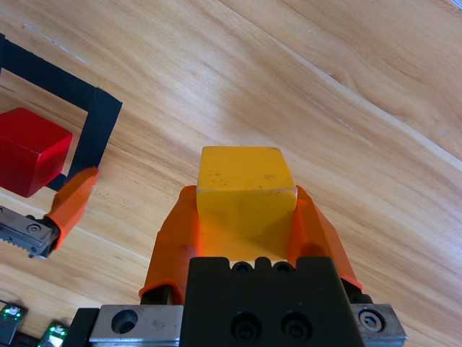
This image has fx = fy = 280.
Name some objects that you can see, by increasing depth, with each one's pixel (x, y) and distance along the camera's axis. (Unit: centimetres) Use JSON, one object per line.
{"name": "red cube", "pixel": [34, 150], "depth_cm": 17.8}
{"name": "black tape", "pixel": [103, 109], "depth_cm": 20.2}

